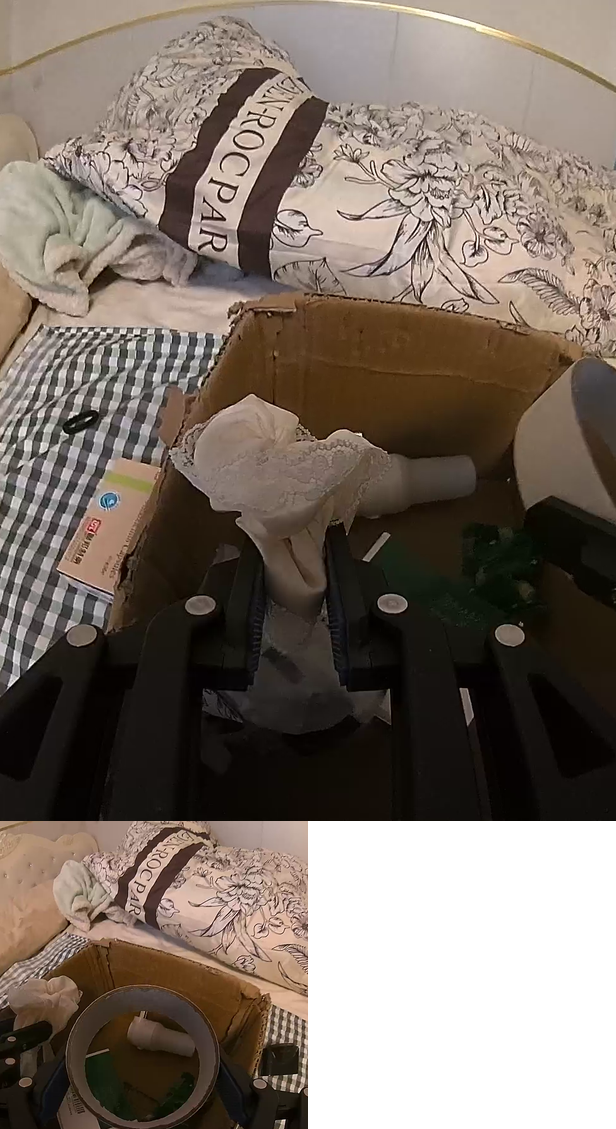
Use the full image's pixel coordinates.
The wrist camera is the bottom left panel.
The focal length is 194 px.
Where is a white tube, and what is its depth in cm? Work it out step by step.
Pixel: (162, 1037)
Opposite edges: (130, 1023), (191, 1056)
Span in pixels = sqrt((191 - 130)^2 + (1056 - 1023)^2) = 69 px
Physical span ≈ 9.7 cm
Depth = focal length * physical span / span in pixels = 194 * 9.7 / 69 = 27.3 cm
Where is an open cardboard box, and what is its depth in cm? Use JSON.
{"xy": [168, 973], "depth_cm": 21.8}
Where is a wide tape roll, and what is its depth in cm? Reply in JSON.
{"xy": [142, 1060], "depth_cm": 27.2}
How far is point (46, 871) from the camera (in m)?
1.003
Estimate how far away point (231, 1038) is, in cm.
21.9
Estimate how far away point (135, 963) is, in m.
0.240
